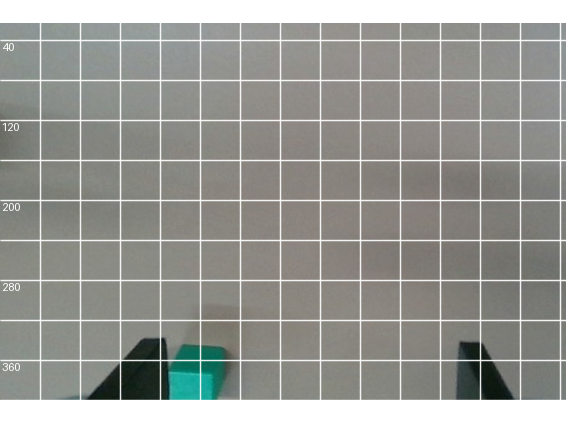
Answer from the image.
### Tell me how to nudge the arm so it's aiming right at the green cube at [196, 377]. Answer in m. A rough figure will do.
left: 0.15, then down: 0.19

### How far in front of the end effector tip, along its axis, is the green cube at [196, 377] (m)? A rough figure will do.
0.33

